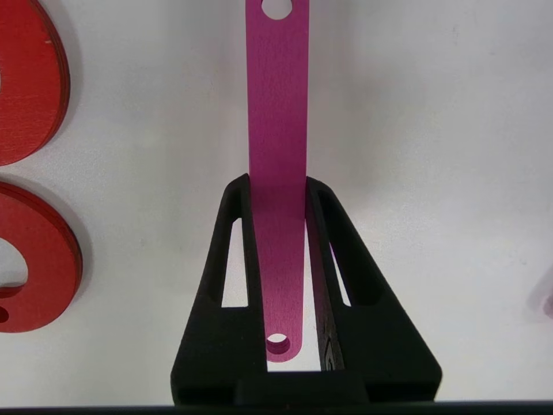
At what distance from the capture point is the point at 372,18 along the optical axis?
132mm

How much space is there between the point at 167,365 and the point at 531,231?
0.607ft

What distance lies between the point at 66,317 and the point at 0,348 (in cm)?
4.0

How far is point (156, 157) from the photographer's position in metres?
0.144

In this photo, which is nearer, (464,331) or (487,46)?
(487,46)

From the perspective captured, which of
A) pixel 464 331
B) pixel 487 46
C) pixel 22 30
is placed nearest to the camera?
pixel 22 30

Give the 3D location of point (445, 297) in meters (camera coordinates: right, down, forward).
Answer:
(0.082, 0.044, 0.185)

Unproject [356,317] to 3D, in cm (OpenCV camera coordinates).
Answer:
(1.6, 2.3, 7.8)

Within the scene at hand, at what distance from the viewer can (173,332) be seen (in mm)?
179

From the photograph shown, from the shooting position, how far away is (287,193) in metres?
0.119

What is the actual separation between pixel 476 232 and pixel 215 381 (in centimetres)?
14.8

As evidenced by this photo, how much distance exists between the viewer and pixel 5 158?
0.131 meters

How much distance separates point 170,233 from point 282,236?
0.192ft

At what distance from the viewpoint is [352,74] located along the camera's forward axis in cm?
13.9

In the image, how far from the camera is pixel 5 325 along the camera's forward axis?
0.522 feet

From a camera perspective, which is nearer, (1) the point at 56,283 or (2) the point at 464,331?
(1) the point at 56,283

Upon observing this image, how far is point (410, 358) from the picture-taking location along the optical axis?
0.070 meters

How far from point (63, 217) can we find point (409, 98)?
14.7cm

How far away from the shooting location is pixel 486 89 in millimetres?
146

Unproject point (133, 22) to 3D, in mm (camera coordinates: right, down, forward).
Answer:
(-49, -64, 124)

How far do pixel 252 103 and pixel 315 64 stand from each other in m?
0.040

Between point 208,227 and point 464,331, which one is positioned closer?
point 208,227

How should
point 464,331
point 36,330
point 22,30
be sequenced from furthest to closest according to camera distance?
point 464,331, point 36,330, point 22,30
